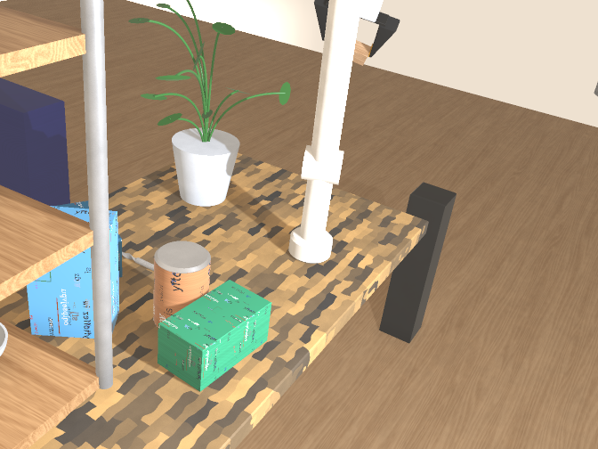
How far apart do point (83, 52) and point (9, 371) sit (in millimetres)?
407

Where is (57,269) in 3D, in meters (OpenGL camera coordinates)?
(-0.298, -0.056, -0.823)

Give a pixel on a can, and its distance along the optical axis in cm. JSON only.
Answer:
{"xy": [179, 277], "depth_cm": 85.4}

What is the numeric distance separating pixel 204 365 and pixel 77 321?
0.188m

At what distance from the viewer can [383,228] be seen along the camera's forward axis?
1.231m

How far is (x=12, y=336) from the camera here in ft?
2.756

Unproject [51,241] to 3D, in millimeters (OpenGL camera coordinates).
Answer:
(-249, -17, -669)

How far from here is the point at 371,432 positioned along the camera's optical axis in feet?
6.572

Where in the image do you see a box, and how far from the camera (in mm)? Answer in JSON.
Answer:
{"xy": [213, 334], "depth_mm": 816}

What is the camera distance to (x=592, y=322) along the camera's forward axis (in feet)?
8.657

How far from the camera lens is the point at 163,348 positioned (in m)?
0.835

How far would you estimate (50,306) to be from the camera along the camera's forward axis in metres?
0.851

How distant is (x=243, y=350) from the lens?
0.873 meters

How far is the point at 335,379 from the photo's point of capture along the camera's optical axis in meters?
2.182

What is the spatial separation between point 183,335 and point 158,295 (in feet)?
0.313
